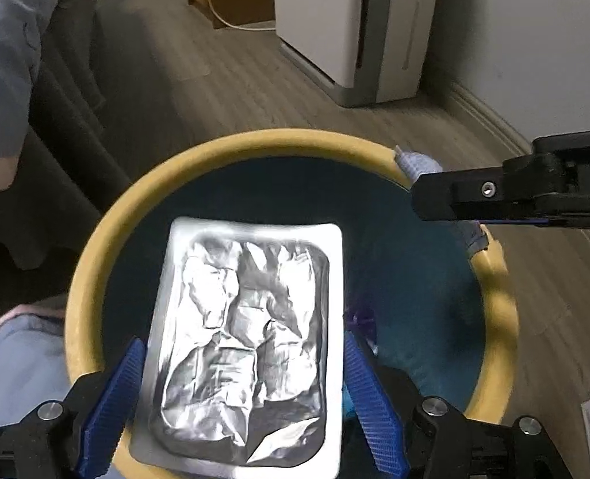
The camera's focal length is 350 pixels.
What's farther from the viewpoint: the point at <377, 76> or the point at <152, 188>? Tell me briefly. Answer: The point at <377, 76>.
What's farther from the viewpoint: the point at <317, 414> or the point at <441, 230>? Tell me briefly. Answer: The point at <441, 230>.
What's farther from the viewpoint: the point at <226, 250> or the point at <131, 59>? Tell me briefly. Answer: The point at <131, 59>.
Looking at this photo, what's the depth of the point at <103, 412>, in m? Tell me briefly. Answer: The point at <103, 412> sits about 0.068 meters away.
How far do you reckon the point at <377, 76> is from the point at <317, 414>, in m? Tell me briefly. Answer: My estimate is 0.764 meters.
